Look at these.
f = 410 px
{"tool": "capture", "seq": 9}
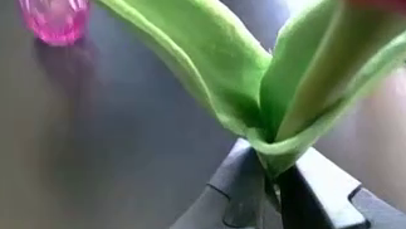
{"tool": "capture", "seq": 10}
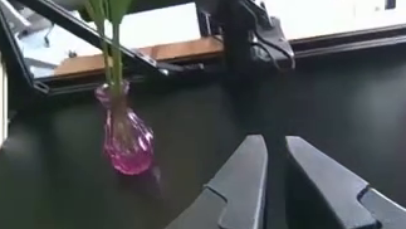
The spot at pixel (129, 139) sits 487 mm from the camera.
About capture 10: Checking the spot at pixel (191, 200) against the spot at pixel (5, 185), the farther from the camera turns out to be the spot at pixel (5, 185).
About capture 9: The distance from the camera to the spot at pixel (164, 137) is 341 mm.
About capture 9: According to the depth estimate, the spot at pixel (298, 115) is 90 mm from the camera.
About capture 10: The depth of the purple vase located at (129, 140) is 488 mm.
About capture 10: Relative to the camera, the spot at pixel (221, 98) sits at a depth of 619 mm.
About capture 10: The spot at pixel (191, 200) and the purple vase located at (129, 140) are 103 mm apart.
